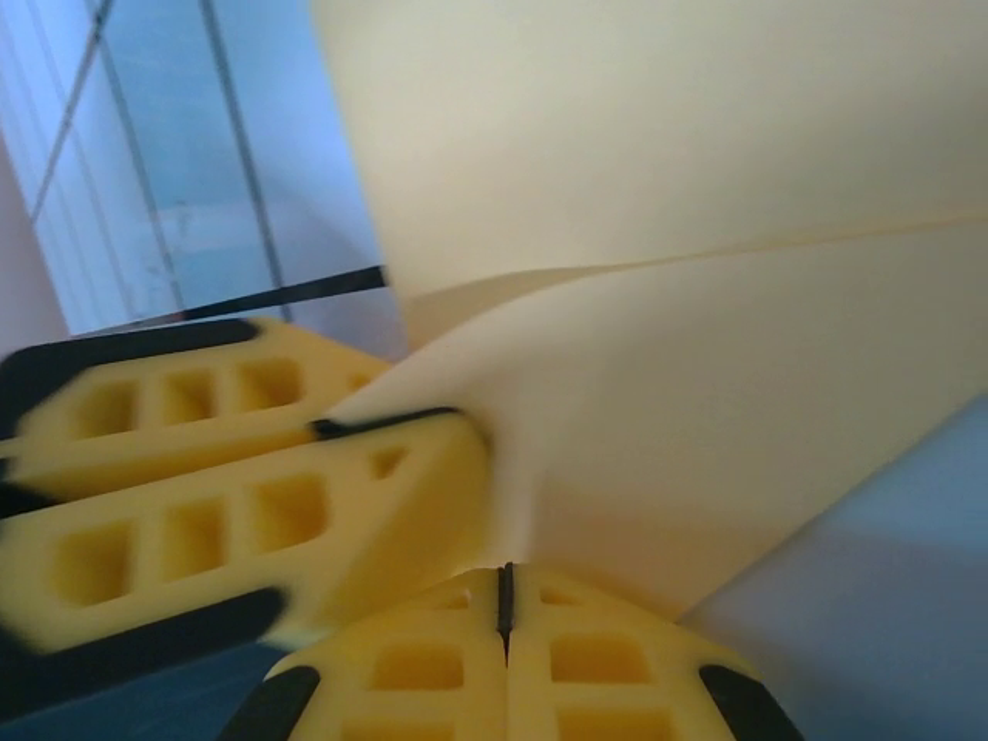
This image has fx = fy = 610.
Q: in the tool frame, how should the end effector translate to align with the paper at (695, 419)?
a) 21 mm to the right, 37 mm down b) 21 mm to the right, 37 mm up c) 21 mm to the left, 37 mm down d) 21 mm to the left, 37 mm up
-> b)
